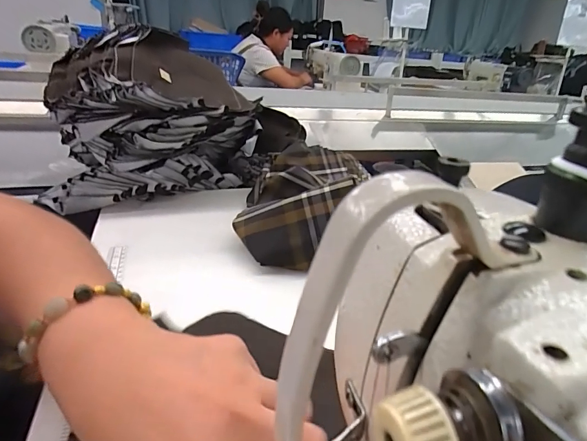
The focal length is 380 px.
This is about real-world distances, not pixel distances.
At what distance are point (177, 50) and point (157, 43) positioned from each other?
0.035 metres

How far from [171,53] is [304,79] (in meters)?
1.440

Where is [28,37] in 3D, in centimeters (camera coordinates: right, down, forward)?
(-94.8, -65.6, 142.0)

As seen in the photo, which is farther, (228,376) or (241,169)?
(241,169)

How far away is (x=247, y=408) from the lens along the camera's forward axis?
0.198 metres

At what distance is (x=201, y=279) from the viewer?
468 mm

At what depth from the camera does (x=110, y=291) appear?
0.841ft

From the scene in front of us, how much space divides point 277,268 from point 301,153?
0.725ft

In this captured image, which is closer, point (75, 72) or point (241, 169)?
point (75, 72)

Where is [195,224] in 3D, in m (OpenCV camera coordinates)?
(-0.141, 0.004, 0.570)

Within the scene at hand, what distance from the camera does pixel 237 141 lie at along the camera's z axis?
0.729m

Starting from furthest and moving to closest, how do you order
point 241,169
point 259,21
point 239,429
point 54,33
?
point 259,21
point 54,33
point 241,169
point 239,429

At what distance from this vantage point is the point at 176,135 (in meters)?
0.560

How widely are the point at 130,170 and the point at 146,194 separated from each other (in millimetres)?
52

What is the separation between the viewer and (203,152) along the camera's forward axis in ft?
2.225

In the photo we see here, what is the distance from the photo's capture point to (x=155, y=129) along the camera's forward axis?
55.2cm

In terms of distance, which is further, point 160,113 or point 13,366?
point 13,366

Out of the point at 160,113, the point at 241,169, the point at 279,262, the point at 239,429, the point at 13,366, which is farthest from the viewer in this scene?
the point at 13,366

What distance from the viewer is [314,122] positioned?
3.508 ft

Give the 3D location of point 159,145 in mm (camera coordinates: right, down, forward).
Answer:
(-188, -106, 554)

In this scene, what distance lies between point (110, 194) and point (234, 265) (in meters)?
0.230

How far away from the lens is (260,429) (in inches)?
7.69

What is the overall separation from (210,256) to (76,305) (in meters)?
0.262
